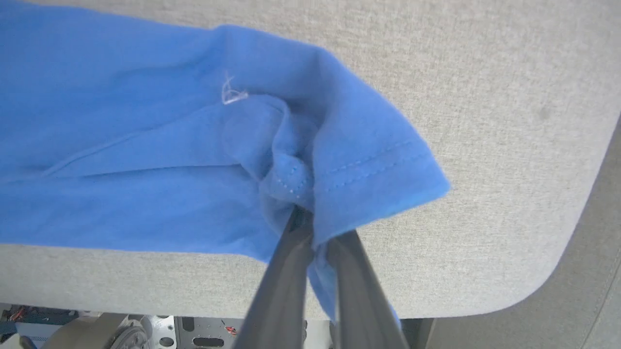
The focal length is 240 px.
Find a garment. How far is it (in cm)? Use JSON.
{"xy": [145, 145], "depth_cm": 13.0}
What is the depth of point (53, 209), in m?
0.139
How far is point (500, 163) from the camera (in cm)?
16.5
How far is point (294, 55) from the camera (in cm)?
11.4
